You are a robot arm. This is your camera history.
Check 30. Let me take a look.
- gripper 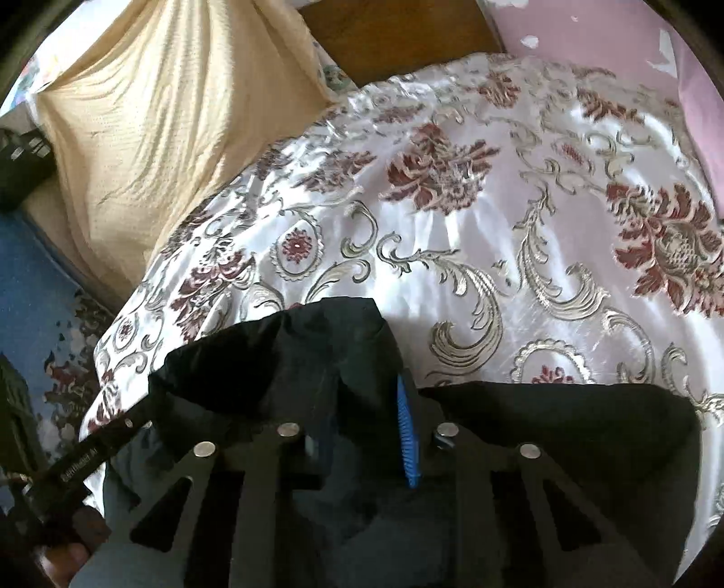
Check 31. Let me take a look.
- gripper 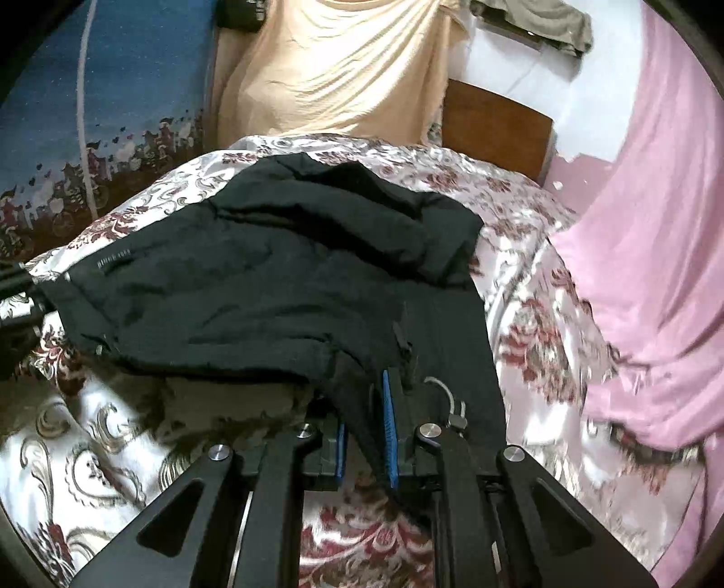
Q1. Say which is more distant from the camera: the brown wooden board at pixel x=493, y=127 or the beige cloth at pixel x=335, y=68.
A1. brown wooden board

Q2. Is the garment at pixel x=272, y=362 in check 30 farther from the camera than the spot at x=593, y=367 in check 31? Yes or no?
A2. No

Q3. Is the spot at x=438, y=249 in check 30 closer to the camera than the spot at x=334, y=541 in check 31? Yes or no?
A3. No

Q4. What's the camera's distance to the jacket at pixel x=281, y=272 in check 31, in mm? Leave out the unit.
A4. 343

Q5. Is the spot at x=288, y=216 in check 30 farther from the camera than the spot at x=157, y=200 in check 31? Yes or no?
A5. No

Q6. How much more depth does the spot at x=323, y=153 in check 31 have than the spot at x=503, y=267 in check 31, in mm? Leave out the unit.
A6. 343

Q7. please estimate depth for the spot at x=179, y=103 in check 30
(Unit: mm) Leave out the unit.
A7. 551

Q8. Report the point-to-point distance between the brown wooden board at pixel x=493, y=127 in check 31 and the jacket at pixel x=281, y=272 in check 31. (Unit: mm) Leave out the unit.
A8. 1693

